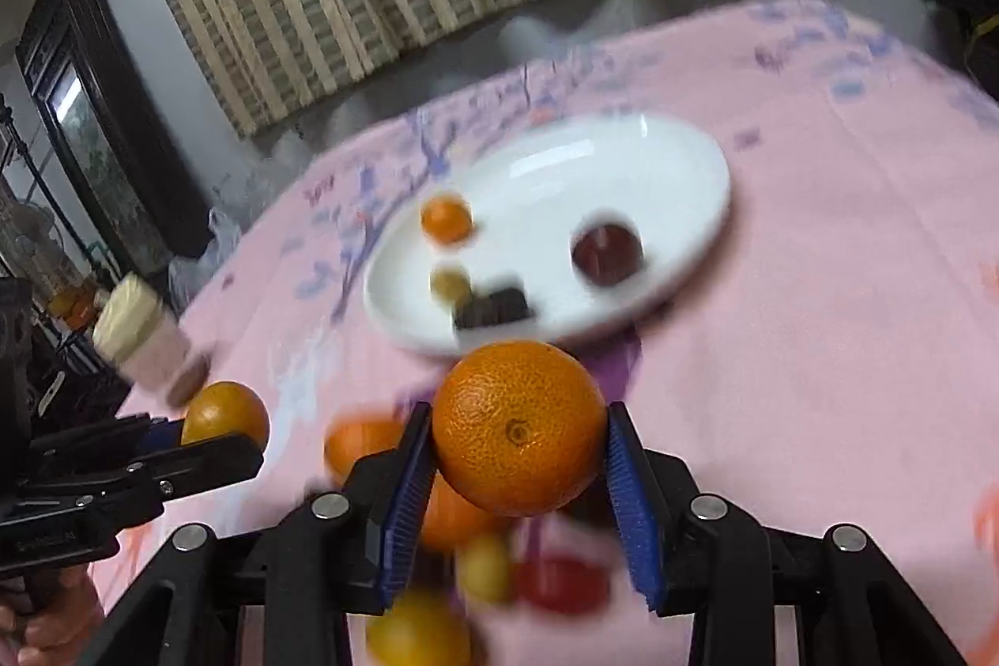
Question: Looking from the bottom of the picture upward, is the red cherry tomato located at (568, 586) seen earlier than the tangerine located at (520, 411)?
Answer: yes

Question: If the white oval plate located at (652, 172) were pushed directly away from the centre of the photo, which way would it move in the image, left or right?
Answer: right

